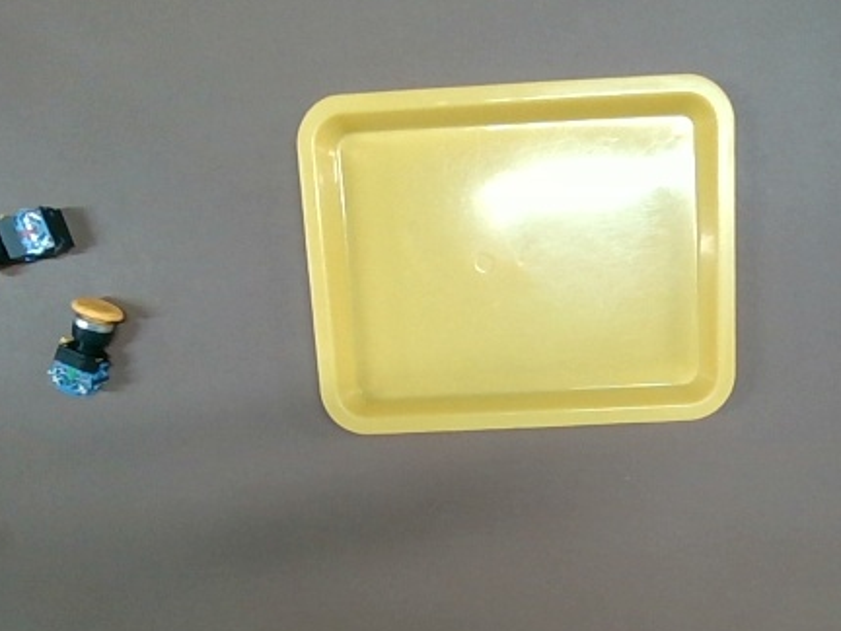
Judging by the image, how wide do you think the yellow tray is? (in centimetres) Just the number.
33.0

